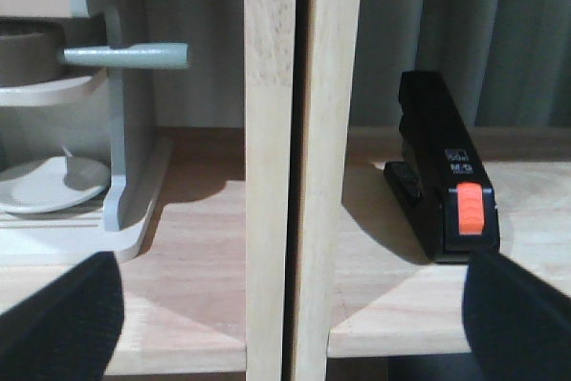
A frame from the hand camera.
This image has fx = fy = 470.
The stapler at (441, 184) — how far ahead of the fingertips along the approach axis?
187 mm.
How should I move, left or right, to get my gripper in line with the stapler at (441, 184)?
Right.
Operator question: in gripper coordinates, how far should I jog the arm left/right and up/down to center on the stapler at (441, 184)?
Right by 101 mm; down by 58 mm.
